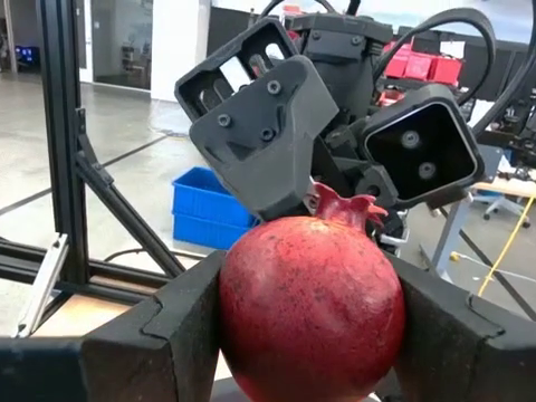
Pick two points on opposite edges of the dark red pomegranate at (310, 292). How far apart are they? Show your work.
Actual span ≈ 4.1 cm
Edges: (220, 292), (402, 292)
Apparent span = 402 - 220 = 182 px
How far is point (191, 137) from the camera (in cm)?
15.4
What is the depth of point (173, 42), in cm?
496.2
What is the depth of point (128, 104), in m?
5.312
